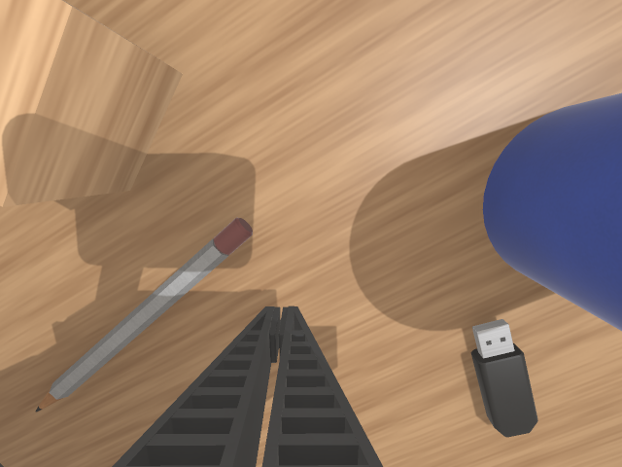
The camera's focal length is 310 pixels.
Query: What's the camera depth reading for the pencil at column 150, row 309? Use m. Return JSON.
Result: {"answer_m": 0.124}
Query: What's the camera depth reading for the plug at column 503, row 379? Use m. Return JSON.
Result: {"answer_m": 0.119}
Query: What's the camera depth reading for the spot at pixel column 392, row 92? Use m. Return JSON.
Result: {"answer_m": 0.109}
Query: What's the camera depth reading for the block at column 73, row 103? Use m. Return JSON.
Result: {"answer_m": 0.077}
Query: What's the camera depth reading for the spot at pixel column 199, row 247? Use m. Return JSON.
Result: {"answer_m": 0.126}
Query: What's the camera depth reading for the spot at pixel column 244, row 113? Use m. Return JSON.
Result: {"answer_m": 0.114}
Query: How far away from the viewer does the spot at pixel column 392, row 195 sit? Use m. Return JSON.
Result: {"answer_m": 0.117}
